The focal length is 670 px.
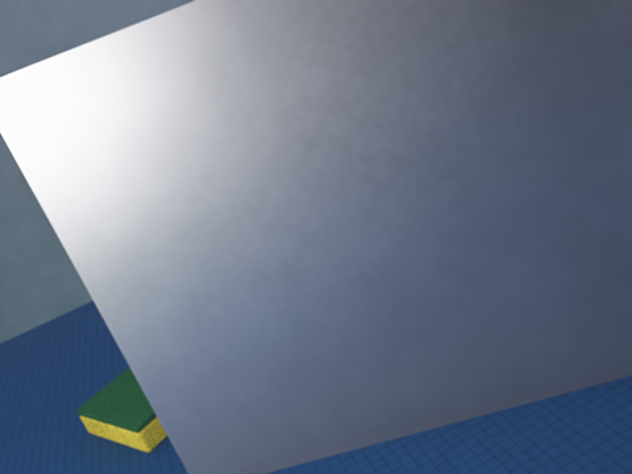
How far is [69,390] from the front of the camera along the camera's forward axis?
29.51 inches

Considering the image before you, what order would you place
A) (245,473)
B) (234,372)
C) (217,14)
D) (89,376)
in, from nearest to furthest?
(217,14) < (234,372) < (245,473) < (89,376)

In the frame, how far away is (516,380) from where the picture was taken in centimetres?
46.3

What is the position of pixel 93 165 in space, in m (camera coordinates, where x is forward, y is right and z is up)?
(0.413, -0.138, 0.044)

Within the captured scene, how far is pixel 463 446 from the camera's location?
454 mm

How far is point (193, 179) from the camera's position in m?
0.415

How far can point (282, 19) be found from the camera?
1.235ft

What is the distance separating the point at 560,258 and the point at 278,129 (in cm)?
19.6

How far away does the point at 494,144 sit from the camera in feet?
1.312

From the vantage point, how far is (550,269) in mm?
430

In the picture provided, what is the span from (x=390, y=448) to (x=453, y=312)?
11.3 centimetres

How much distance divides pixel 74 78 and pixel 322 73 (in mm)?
146

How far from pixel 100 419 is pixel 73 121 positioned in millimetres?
316

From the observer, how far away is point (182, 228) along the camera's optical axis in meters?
0.428

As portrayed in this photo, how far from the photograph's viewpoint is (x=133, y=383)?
64.5 cm

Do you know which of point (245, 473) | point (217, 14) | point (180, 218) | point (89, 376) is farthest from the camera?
point (89, 376)

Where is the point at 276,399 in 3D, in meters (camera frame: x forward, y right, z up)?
(0.476, -0.028, -0.116)

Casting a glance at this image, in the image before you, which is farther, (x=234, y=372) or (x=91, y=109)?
(x=234, y=372)

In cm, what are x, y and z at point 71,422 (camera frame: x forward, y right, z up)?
(68.2, -24.9, -18.9)

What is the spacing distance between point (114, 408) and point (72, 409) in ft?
0.389

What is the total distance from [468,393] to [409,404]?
4.2cm

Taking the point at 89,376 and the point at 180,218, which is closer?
the point at 180,218

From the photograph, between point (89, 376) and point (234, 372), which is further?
point (89, 376)
